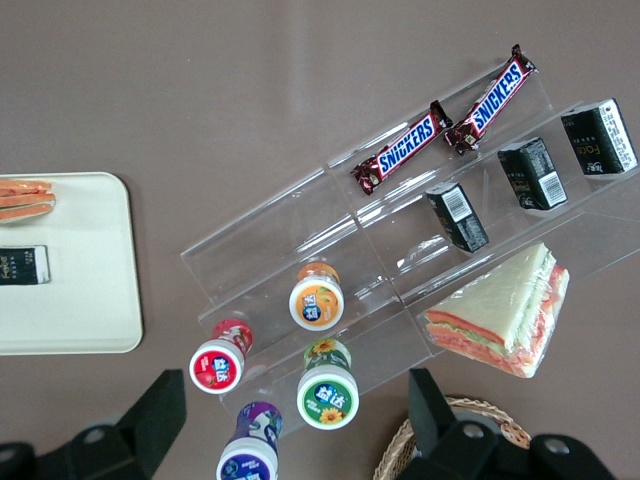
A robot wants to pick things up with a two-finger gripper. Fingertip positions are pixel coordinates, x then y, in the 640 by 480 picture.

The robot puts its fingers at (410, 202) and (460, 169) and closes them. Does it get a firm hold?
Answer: No

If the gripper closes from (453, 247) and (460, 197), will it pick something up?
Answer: No

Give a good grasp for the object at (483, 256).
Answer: [[435, 233], [478, 213]]

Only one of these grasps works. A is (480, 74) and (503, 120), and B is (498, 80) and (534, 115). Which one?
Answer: A

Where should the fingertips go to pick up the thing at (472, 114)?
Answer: [[471, 90], [501, 116]]

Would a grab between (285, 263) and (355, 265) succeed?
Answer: No

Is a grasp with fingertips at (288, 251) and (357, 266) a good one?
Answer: No

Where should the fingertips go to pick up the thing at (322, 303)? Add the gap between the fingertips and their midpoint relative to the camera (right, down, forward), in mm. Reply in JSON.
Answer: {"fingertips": [[282, 292], [350, 300]], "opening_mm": 74, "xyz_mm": [-8, 60, 418]}

